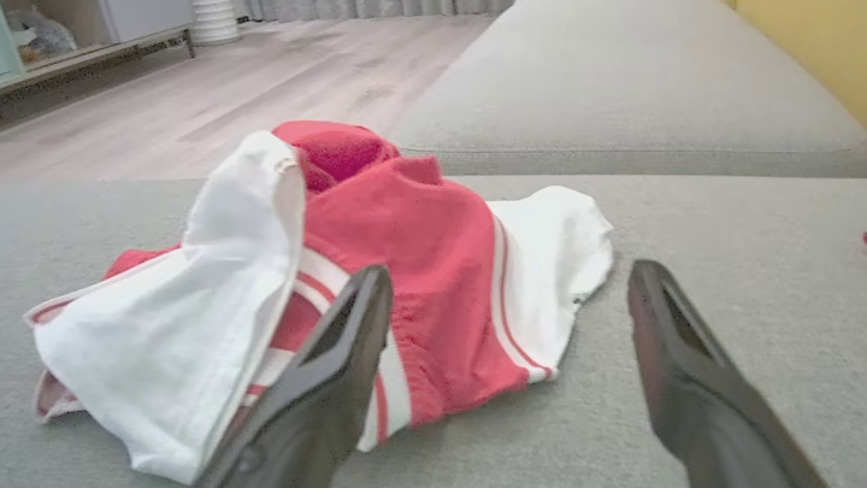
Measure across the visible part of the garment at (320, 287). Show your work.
Physical span: about 26.4 cm
Edge pixels: (36, 339), (607, 235)
Apparent span = sqrt((607 - 36)^2 + (339 - 235)^2) = 580 px
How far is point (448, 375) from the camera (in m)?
0.222
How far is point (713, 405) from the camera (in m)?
0.074
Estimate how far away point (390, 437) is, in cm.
22.6
